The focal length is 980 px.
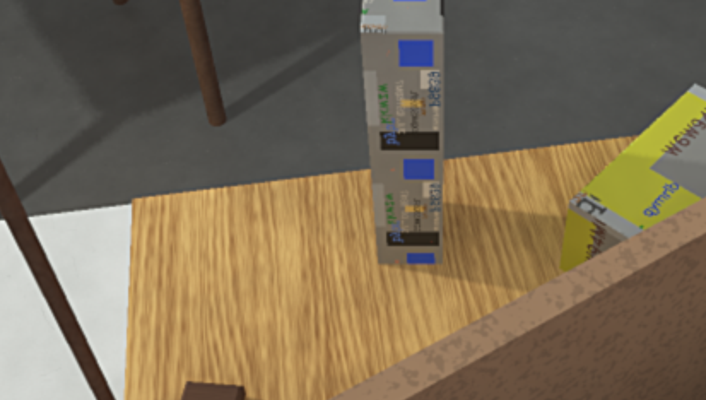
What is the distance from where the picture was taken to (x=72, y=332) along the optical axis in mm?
333

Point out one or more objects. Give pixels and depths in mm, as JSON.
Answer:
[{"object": "box", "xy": [405, 110], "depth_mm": 476}]

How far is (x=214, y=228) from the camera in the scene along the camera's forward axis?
595 millimetres

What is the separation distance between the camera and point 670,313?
1.261 feet

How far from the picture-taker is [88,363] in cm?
34.7

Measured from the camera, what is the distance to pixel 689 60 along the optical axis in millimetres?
1613

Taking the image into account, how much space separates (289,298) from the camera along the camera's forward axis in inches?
21.91
